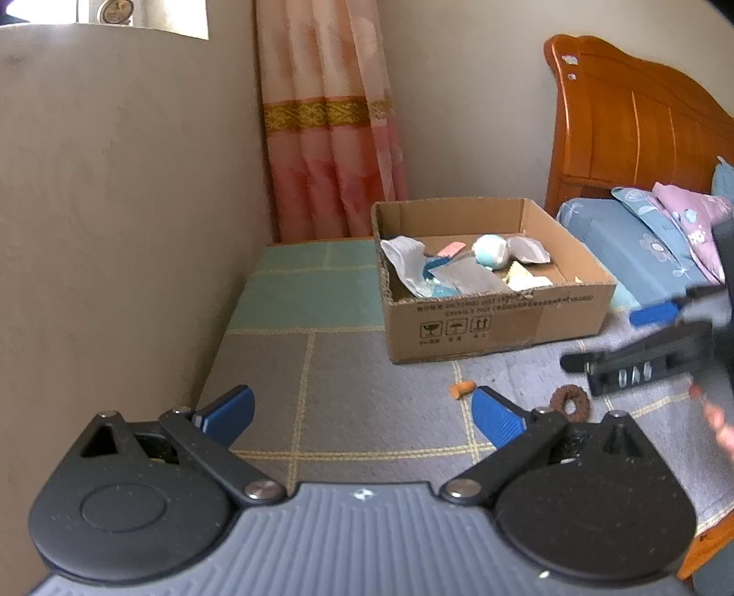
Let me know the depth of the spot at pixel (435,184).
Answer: 117 cm
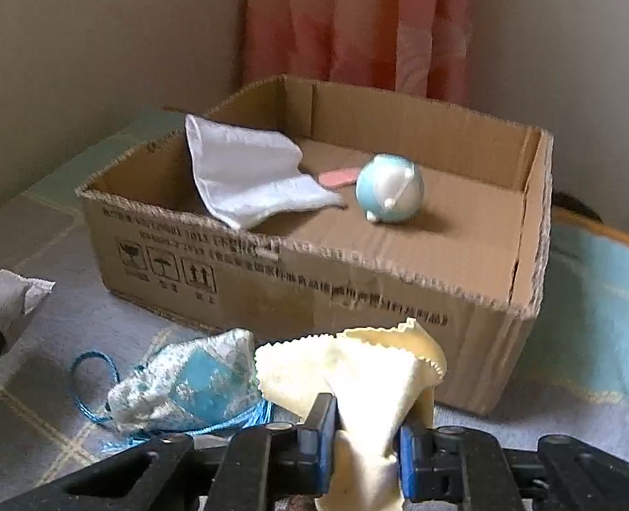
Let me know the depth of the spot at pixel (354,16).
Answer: 66 cm
